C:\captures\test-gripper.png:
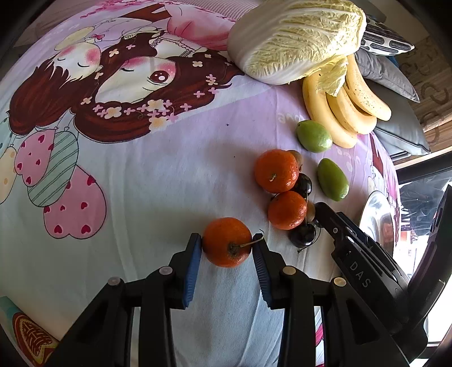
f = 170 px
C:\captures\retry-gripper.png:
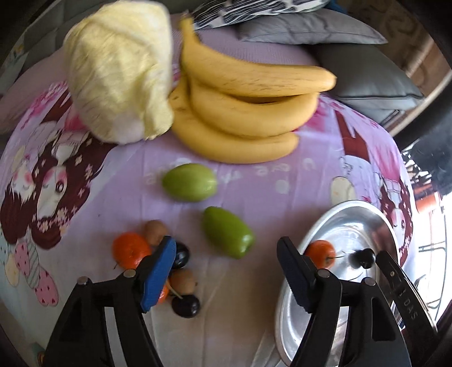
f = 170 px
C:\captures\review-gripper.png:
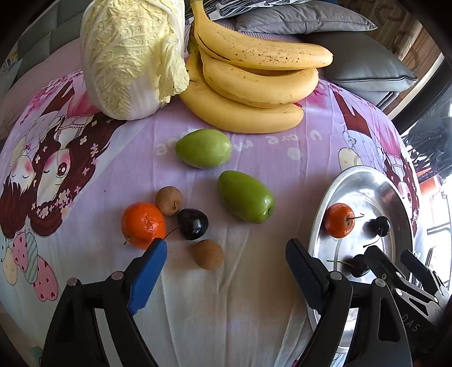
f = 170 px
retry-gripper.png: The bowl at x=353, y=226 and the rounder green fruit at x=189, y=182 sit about 0.219 m from each other.
